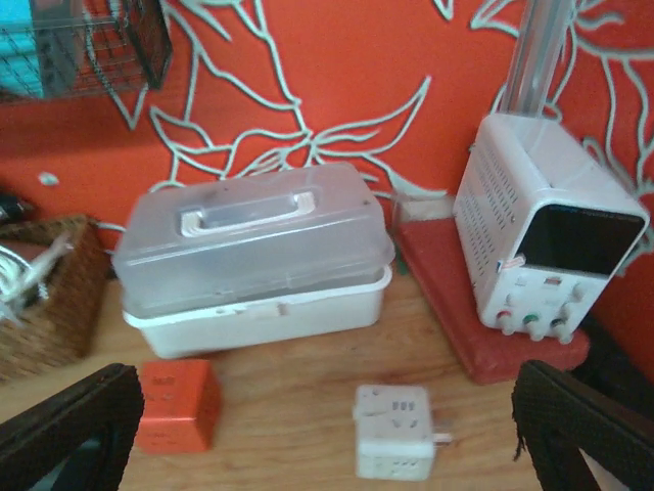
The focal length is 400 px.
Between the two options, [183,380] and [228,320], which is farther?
[228,320]

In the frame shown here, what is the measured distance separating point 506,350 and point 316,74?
353mm

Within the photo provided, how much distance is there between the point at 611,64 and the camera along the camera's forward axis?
37.0cm

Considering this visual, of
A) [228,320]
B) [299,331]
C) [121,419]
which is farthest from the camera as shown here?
[299,331]

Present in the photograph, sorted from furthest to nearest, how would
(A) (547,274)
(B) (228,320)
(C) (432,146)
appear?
(C) (432,146) > (B) (228,320) > (A) (547,274)

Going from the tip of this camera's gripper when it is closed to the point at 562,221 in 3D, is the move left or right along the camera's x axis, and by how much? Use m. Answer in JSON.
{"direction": "right", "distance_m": 0.184}

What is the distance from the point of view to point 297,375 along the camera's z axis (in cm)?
40.3

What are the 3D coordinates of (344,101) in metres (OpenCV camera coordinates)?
(0.025, -0.170, 0.475)

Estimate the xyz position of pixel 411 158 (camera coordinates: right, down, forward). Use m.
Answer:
(0.117, -0.114, 0.532)

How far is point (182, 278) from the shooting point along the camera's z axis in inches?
14.30

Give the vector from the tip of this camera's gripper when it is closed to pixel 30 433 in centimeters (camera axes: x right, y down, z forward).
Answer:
(-4.8, -0.3, -3.3)

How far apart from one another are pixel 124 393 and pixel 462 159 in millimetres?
533

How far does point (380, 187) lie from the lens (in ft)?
1.815

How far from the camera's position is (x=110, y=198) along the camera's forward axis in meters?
0.508

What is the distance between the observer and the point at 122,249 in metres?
0.360

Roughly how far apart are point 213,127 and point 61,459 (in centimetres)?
44.9

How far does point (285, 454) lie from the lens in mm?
343

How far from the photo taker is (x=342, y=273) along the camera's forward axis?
390 millimetres

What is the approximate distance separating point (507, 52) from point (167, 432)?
52.8 centimetres

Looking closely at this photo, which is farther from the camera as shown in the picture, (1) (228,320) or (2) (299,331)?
(2) (299,331)

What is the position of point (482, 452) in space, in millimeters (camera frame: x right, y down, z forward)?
(137, 179, 337)

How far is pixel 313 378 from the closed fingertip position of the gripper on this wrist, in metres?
0.322

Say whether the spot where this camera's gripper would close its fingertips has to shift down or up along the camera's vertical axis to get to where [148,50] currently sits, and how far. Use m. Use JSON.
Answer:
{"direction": "up", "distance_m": 0.179}

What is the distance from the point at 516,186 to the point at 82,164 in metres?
0.479

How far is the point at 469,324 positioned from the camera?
0.392 metres

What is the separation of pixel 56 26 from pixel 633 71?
1.499ft
